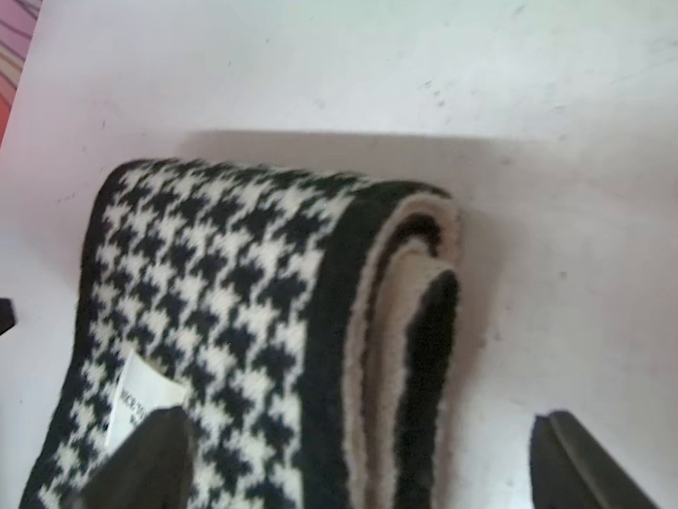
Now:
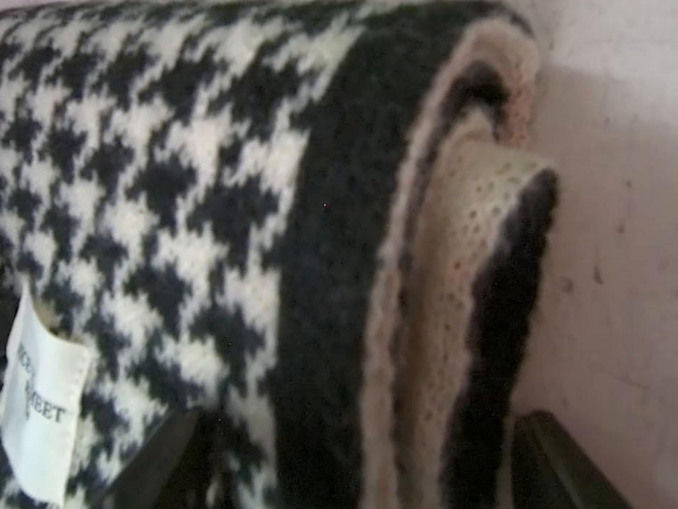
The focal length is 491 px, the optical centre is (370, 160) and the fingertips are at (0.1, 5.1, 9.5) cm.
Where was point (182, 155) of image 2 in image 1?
[256, 261]
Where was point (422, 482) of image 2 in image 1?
[381, 449]
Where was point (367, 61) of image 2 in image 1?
[351, 216]
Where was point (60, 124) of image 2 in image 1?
[178, 241]
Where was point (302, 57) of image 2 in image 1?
[322, 211]
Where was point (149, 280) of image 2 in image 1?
[230, 335]
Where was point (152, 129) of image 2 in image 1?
[239, 246]
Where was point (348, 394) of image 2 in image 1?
[343, 388]
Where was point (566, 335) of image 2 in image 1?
[481, 372]
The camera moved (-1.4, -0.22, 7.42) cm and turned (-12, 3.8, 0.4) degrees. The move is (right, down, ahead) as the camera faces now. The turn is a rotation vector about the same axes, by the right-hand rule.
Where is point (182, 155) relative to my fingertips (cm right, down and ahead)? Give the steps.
Match in image 1: (256, 261)
Lens distortion: small
Without the rotation = (256, 261) rotated by (12, -3.8, -0.4) degrees = (224, 158)
Parallax in x = 224 - 182 = 42 px
Pixels from centre = 224 - 370 = -146 px
Depth = (focal length × move right - pixels from centre × move ahead) / parallax = (491 × (-1.4) - (-146) × 7.42) / 42 = (-687.4 - (-1083.32)) / 42 = 395.92 / 42 = 9.4 cm
Right of the camera = (x - centre x) × depth / focal length = (182 - 370) × 9.4 / 491 = -3.6 cm
Down from the camera = (y - centre y) × depth / focal length = (155 - 160) × 9.4 / 491 = -0.1 cm
Offset = (right, down, depth) - fingertips = (-3.6, -0.1, 9.4) - (0.1, 5.1, 9.5) = (-3.7, -5.2, -0.1) cm
Would closing now pinch that exact spot? no
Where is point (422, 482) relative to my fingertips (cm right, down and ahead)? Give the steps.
Match in image 1: (381, 449)
Lens distortion: small
Without the rotation = (381, 449) rotated by (12, -3.8, -0.4) degrees = (350, 324)
Parallax in y = 324 - 482 = -158 px
Pixels from centre = 324 - 160 = 164 px
Depth = (focal length × move down - pixels from centre × move ahead) / parallax = (491 × (-0.22) - 164 × 7.42) / (-158) = (-108.02 - 1216.88) / (-158) = -1324.9 / (-158) = 8.4 cm
Right of the camera ≈ 0.9 cm
Down from the camera ≈ 5.2 cm
Offset = (right, down, depth) - fingertips = (0.9, 5.2, 8.4) - (0.1, 5.1, 9.5) = (0.8, 0.1, -1.1) cm
Would closing now pinch that exact spot? yes
